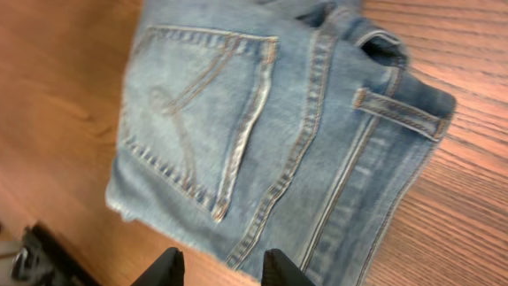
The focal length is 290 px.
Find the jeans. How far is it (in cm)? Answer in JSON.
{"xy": [282, 127], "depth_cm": 19.9}
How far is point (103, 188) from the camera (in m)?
0.368
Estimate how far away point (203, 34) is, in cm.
20.9
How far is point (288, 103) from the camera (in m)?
0.191
